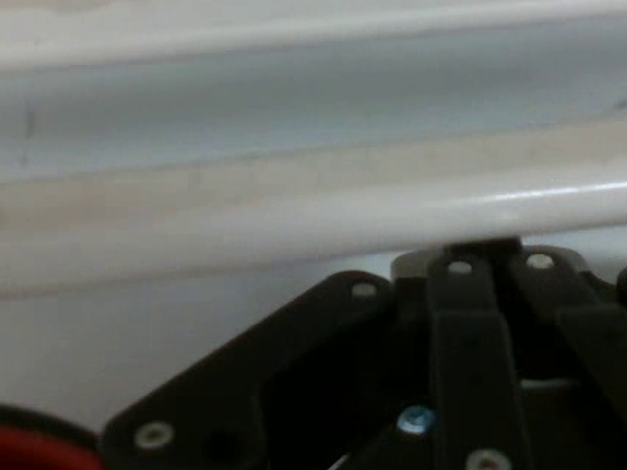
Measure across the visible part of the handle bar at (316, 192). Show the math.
Real span ≈ 2.0 cm
Edges: (312, 153), (323, 256)
Span in the image = √((323 − 312)² + (256 − 153)²) = 104 px
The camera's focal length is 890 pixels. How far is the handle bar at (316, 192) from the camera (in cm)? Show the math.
Distance from the camera = focal length × real span / span in the image = 890 × 2.0 / 104 = 17.1 cm
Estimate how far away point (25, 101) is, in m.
0.303
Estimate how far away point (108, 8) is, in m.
0.134
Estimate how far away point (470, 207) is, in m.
0.166
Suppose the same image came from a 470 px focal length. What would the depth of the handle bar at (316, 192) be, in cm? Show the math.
Distance from the camera = focal length × real span / span in the image = 470 × 2.0 / 104 = 9.0 cm
